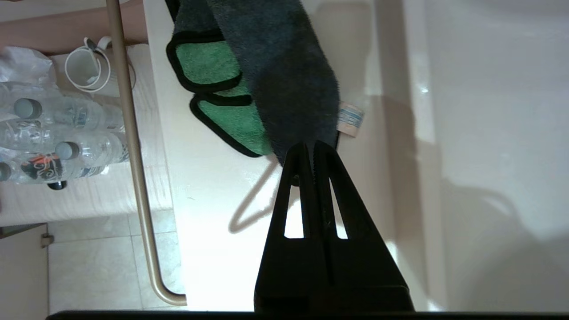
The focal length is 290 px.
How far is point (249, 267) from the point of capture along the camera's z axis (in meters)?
0.295

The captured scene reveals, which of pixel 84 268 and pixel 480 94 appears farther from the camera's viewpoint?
pixel 84 268

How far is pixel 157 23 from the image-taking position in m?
0.278

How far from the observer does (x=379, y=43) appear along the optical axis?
0.258 metres

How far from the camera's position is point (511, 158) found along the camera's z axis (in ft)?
1.008

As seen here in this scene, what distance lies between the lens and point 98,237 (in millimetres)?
1108

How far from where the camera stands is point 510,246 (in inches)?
12.12

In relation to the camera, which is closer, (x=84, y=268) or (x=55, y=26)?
(x=55, y=26)

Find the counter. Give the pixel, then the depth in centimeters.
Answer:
(213,200), 29.2 centimeters

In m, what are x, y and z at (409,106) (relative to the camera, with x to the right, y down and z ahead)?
(0.100, -0.047, 0.230)

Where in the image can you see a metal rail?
(133, 156)

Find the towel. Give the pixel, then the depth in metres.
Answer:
(285,67), 0.238 metres

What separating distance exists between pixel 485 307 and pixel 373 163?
0.210 m

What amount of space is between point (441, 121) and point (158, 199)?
64.6 cm

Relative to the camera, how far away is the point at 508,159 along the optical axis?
30.7cm

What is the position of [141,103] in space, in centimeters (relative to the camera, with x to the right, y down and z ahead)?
(-34.4, -14.5, 68.3)

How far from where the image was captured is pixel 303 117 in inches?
9.38

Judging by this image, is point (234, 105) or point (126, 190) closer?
point (234, 105)

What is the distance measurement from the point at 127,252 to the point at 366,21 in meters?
1.177

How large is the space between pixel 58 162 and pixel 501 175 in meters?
0.681
